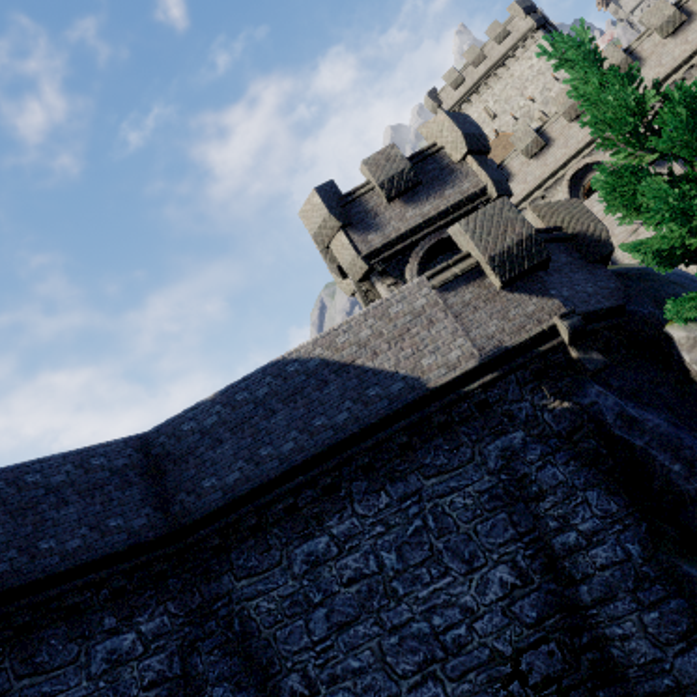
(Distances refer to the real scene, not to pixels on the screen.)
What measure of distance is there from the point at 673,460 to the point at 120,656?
1180cm

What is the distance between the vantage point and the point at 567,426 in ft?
47.1

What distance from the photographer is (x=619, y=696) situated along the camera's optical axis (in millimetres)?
12624

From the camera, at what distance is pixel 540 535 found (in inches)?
544

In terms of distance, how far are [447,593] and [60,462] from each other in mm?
9072

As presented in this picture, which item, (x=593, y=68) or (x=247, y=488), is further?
(x=247, y=488)

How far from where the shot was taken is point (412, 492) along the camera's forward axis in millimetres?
14503

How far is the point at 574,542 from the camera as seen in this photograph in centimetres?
1308

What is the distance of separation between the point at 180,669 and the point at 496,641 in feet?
21.6

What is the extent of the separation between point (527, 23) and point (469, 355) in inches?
1792

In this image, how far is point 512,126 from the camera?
166 feet

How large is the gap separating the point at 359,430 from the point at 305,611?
4.04 meters

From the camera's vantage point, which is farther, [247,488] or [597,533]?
[247,488]

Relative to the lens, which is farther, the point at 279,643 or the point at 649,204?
the point at 279,643

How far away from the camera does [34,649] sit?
483 inches

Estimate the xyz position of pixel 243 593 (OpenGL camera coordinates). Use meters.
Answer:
(-2.50, -5.46, -14.53)

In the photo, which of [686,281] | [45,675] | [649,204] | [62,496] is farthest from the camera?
[686,281]

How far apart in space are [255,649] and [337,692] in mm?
1910

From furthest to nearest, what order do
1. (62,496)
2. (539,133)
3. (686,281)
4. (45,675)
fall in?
(539,133) → (686,281) → (62,496) → (45,675)

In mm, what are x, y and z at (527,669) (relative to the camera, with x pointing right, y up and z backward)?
(3283, -5999, -13309)

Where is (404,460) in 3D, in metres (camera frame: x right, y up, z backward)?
(1.17, -2.45, -14.71)

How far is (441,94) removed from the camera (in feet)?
176

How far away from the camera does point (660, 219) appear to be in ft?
32.5
